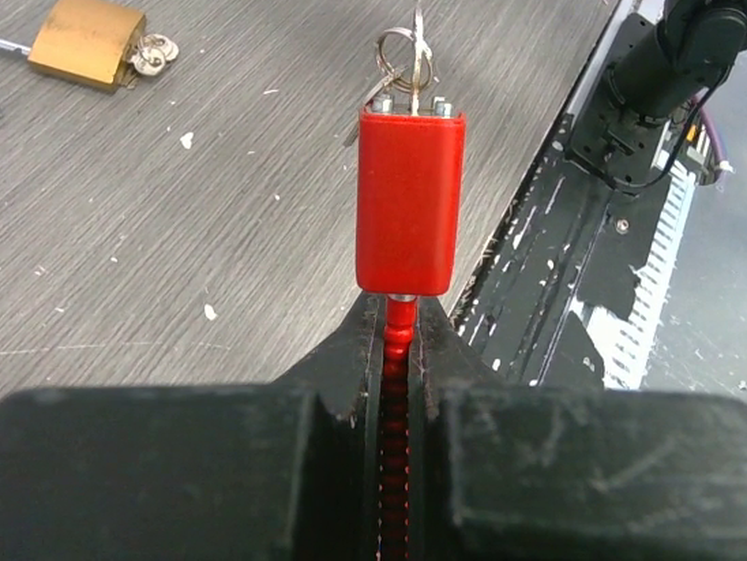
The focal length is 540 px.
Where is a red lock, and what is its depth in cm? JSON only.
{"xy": [410, 154], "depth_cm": 8.6}
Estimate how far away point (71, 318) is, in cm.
26.3
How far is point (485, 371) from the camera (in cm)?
8.7
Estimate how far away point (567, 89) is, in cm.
44.6
